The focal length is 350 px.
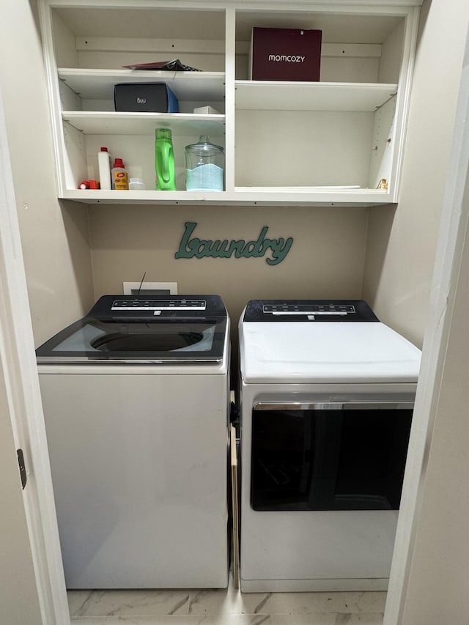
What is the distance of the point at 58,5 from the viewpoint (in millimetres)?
1361

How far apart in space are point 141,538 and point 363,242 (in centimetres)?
175

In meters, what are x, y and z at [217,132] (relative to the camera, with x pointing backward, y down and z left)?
(-1.71, -0.87, 0.08)

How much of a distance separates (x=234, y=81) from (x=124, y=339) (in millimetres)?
1155

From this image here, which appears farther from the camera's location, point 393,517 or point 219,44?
point 219,44

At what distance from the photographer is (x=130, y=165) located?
181cm

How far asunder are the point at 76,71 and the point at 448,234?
61.5 inches

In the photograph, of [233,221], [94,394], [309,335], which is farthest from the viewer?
[233,221]

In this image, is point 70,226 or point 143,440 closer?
point 143,440

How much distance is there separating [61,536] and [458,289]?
1.58 meters

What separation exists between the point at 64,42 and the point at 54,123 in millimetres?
377

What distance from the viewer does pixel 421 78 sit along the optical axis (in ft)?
4.49

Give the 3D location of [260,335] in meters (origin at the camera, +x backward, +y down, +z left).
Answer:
(-1.52, 0.10, -0.11)

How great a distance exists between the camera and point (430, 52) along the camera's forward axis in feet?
4.26

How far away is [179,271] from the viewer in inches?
77.2

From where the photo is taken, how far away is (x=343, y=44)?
1.67 metres

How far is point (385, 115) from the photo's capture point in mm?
1624

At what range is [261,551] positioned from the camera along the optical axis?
4.48ft

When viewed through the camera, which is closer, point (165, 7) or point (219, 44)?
point (165, 7)

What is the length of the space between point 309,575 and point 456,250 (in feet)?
4.75

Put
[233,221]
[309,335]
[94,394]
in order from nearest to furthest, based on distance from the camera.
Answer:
[94,394] < [309,335] < [233,221]

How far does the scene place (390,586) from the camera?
2.38 ft

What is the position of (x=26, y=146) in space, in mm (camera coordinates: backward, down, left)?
(-1272, -597, 749)
